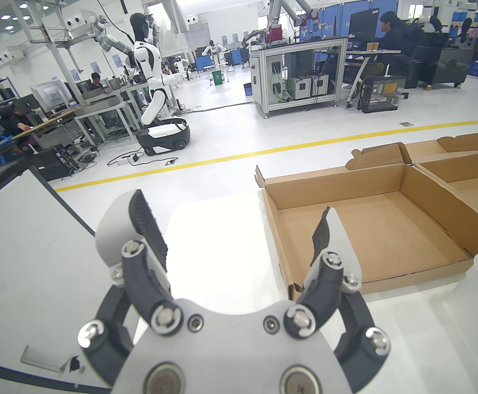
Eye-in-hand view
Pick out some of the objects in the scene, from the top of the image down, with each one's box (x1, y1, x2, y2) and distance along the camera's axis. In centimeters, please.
blue partition panel: [320, 4, 341, 37]; 242.3 cm
black computer monitor: [349, 8, 379, 41]; 202.7 cm
white humanoid robot: [130, 13, 190, 156]; 231.7 cm
metal frame workbench: [250, 37, 348, 118]; 234.4 cm
white humanoid robot: [202, 40, 226, 65]; 559.4 cm
white desk: [347, 50, 401, 104]; 224.3 cm
black armchair: [224, 52, 235, 72]; 563.1 cm
green trash bin: [212, 70, 223, 85]; 555.2 cm
white desk: [86, 82, 148, 119]; 279.3 cm
blue trash bin: [243, 83, 252, 96]; 403.3 cm
open cardboard box: [255, 163, 478, 299]; 31.8 cm
white desk: [165, 193, 478, 394]; 34.9 cm

